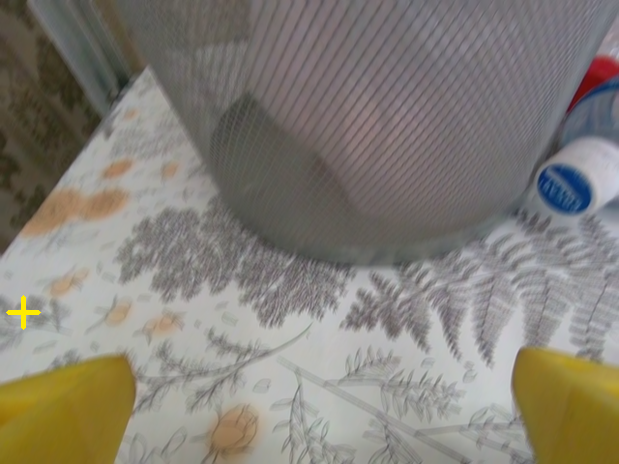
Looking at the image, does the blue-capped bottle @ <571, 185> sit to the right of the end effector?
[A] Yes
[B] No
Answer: A
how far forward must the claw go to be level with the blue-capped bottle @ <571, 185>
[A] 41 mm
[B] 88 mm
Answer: B
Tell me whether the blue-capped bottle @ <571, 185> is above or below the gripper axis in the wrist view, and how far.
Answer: up 19 mm
